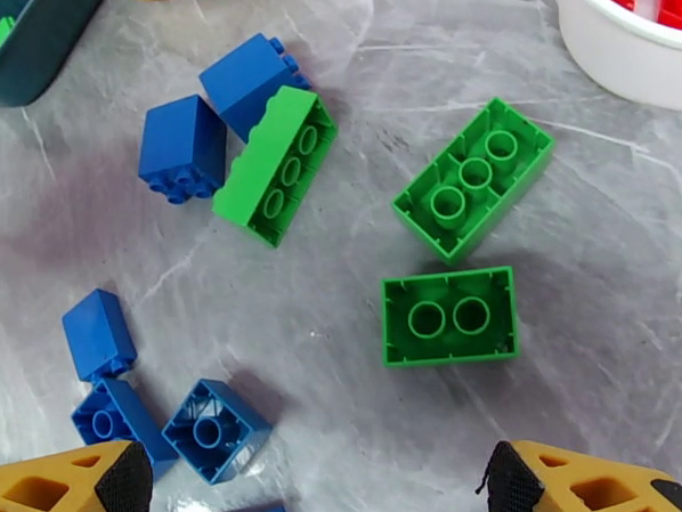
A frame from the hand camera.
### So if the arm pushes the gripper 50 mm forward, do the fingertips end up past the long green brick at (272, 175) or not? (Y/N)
N

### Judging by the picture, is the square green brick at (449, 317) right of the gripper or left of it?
Right

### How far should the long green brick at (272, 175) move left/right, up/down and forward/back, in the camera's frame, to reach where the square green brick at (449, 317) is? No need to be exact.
65 mm right / 53 mm down / 26 mm back

